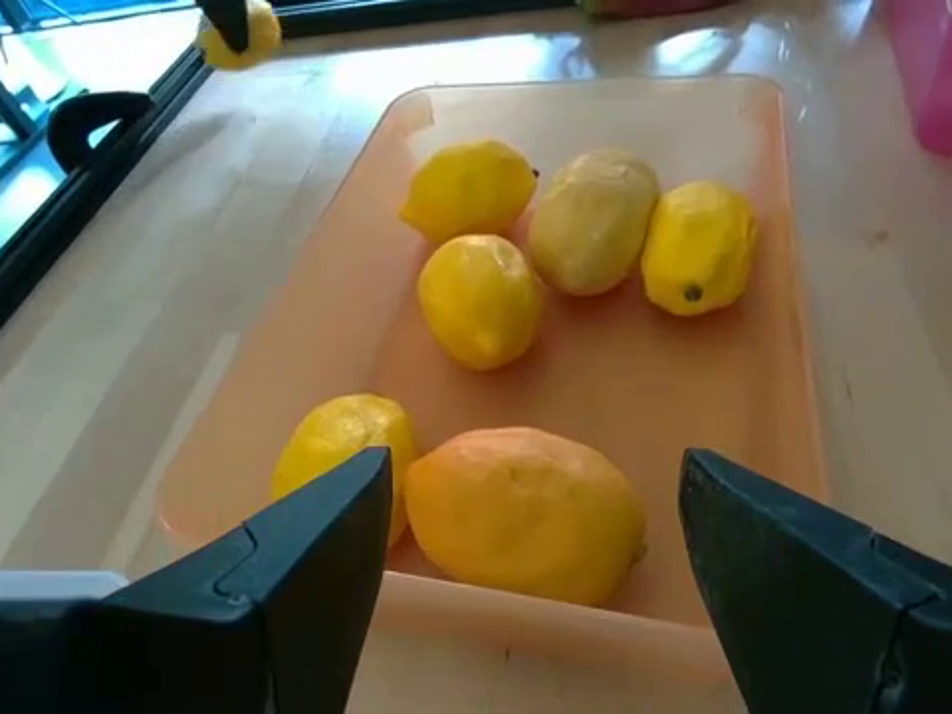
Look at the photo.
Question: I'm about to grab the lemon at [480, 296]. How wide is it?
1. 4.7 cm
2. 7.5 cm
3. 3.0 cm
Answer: 1

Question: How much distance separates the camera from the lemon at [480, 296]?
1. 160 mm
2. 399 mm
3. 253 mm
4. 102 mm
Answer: 3

